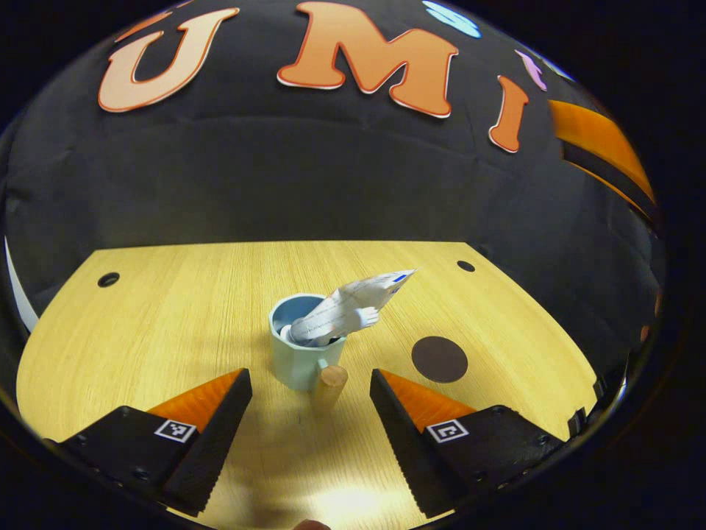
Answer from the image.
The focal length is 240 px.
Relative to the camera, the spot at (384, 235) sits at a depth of 63.7 cm.
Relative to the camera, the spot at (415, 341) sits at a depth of 35.2 cm.
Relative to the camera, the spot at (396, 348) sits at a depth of 33.5 cm.
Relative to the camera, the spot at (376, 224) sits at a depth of 60.0 cm.
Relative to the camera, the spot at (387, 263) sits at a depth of 55.0 cm.
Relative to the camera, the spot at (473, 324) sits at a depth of 40.7 cm.
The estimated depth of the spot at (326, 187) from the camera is 48.3 cm.
